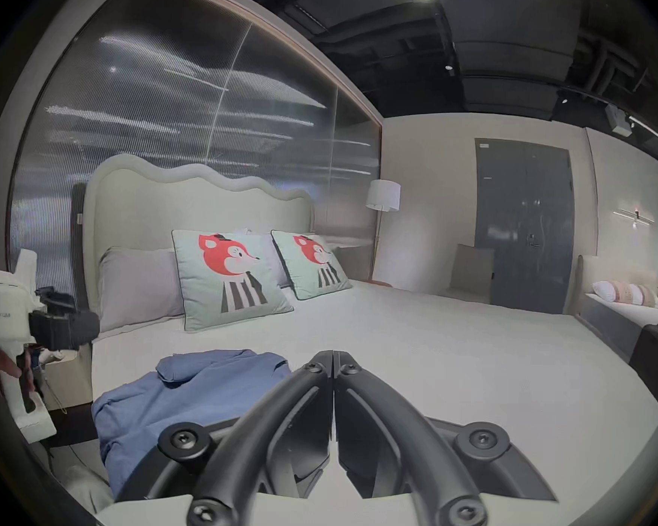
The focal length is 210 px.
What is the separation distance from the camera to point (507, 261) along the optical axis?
2021 mm

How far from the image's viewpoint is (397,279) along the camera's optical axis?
2.810 m

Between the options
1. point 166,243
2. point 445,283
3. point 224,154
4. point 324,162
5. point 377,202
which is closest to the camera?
point 166,243

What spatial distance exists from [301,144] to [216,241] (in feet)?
4.108

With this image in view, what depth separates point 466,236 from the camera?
2.300 m

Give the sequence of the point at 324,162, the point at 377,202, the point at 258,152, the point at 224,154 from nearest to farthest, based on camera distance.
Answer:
1. the point at 224,154
2. the point at 258,152
3. the point at 324,162
4. the point at 377,202

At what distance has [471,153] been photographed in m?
2.134

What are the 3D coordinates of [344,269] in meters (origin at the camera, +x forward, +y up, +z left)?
(2.389, -0.076, -0.176)

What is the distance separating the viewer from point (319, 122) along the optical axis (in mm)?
1722

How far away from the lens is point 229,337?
565mm

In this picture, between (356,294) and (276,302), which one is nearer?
(276,302)

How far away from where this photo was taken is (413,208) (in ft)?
8.704

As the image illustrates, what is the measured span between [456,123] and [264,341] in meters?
3.298

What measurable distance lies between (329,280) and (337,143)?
161.5 cm

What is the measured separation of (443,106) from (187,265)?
3.467 metres

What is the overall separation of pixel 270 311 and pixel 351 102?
8.516 feet

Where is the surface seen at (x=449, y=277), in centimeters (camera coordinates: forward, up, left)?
(243.8, -19.6, -152.8)

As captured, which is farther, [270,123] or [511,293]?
[511,293]

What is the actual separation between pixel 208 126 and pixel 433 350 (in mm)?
1502

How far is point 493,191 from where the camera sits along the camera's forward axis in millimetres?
2042

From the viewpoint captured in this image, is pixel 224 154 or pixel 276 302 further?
pixel 224 154

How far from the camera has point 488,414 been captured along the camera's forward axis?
26.7 cm

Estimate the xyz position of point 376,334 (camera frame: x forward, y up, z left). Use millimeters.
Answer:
(666, -238, -154)
